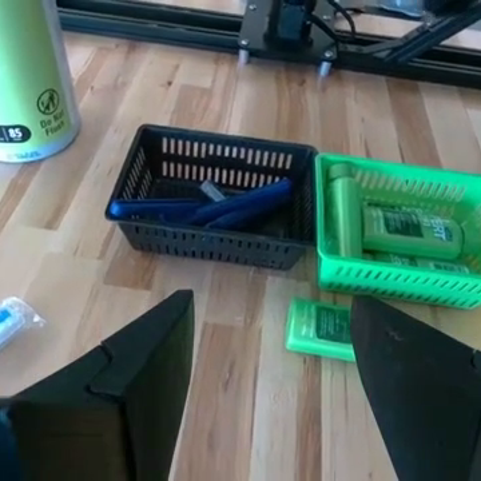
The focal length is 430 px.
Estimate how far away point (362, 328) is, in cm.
9.8
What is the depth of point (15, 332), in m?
0.30
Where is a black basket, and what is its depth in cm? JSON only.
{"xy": [177, 158], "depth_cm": 39.7}
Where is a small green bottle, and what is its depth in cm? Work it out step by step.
Pixel: (417, 234)
Edges: (364, 226), (463, 241)
Apparent span = √((463 - 364)² + (241 - 226)²) = 100 px
Actual span ≈ 7.8 cm
Depth = focal length × actual span / apparent span = 430 × 7.8 / 100 = 33.5 cm
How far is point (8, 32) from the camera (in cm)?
32.5
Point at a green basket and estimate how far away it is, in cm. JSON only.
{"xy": [456, 194], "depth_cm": 38.1}
